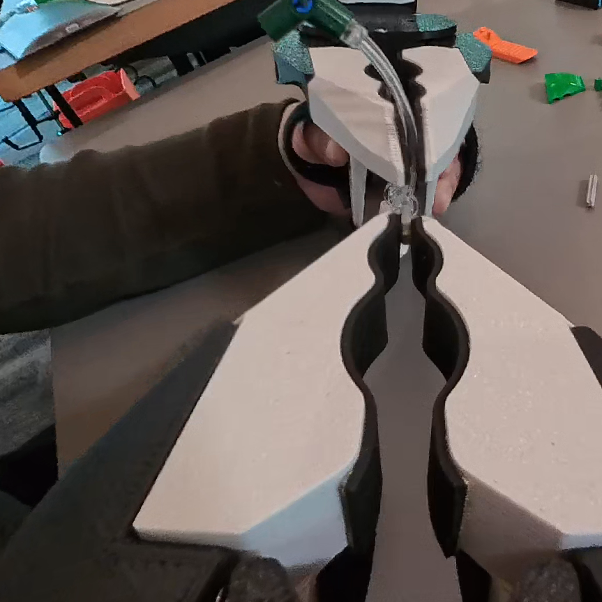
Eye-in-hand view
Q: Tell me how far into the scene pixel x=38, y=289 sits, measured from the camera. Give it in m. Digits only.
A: 0.348
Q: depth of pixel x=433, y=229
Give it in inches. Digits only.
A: 4.7
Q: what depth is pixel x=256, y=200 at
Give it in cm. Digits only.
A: 31.9
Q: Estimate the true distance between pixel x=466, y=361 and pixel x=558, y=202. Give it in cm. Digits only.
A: 22.1
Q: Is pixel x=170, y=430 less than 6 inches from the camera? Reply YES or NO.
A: YES.
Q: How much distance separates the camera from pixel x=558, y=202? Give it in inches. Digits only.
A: 10.6
